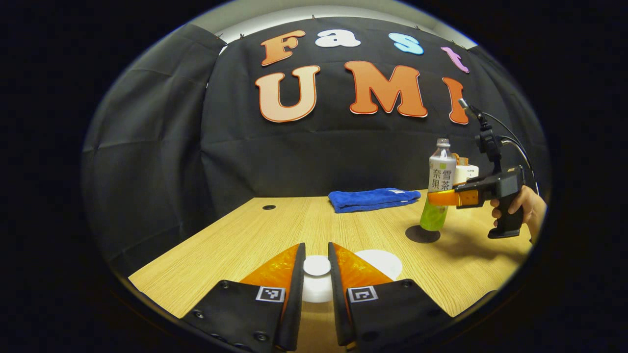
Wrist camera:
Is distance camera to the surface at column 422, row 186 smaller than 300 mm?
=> No.
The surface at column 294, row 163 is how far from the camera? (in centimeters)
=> ~71 cm.
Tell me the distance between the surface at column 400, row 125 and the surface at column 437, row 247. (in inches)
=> ~22 in.
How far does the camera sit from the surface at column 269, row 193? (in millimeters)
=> ~762 mm.
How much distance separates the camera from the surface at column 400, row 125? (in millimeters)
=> ~573 mm.
